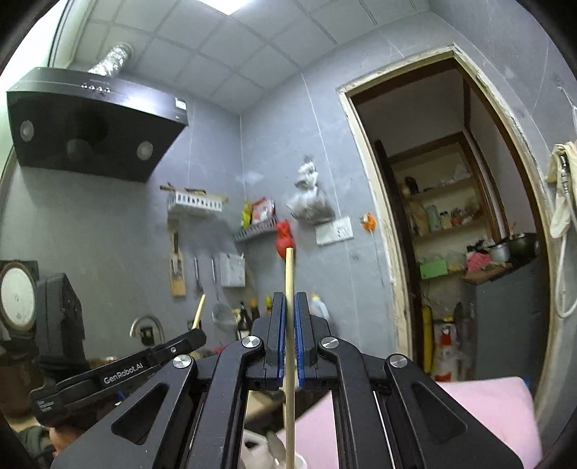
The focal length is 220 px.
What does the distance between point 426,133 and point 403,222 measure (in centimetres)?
97.9

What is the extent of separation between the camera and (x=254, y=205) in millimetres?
1219

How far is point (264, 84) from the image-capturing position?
4.015 feet

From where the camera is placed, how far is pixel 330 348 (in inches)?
2.93

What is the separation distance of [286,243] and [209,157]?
2.296 feet

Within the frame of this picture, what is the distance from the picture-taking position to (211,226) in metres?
1.11

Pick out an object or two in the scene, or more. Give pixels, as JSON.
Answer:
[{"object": "white cup", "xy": [252, 451]}]

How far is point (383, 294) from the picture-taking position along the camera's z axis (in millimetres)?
788

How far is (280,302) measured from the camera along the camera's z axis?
10.9 centimetres

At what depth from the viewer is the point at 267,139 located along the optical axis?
1.26m

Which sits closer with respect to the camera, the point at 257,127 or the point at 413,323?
the point at 413,323

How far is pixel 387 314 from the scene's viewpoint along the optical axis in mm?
769

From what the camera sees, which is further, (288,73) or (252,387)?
(288,73)

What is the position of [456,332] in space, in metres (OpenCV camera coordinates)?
(1.326, 0.713, 1.244)

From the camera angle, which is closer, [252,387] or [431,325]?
[252,387]

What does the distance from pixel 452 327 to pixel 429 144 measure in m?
1.65

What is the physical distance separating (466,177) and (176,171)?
223.8 centimetres

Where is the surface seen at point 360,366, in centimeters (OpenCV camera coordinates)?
(2.5, 4.2, 6.4)
